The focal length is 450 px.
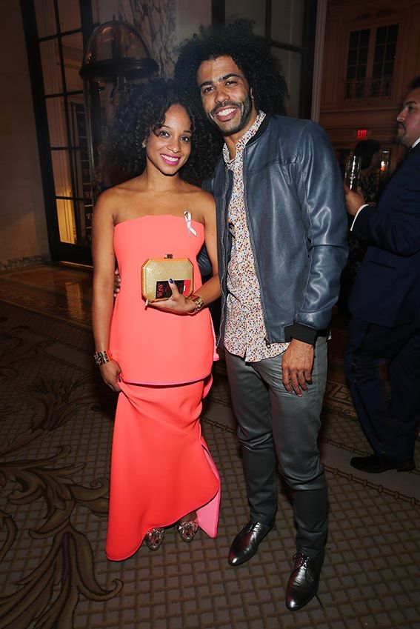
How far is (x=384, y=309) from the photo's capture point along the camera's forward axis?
2061 millimetres

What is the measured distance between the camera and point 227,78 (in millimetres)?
1471

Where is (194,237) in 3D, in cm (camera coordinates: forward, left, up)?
(163, 6, 28)

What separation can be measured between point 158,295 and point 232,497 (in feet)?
3.97

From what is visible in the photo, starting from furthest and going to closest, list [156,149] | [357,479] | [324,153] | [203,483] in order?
[357,479] → [203,483] → [156,149] → [324,153]

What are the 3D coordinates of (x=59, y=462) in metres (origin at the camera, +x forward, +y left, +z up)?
(2.41, 0.80, -0.79)

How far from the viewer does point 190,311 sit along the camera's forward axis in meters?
1.57

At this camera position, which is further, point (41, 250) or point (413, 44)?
point (413, 44)

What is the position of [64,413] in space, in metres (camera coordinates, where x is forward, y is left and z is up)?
(2.90, 0.94, -0.64)

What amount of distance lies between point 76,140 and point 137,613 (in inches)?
253

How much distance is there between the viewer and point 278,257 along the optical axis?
1407mm

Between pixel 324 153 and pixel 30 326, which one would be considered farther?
pixel 30 326

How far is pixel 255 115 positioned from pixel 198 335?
0.78 m

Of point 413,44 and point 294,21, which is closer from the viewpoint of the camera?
point 294,21

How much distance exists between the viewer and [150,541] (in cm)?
188

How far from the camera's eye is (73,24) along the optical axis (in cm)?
600

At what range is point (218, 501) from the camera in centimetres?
196

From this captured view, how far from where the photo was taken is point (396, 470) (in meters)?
2.31

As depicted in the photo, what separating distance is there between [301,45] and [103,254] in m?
4.05

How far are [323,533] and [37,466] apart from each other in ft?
4.99

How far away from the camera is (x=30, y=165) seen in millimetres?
6898

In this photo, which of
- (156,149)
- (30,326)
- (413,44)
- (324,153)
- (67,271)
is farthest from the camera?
(413,44)

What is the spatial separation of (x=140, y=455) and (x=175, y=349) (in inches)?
17.9
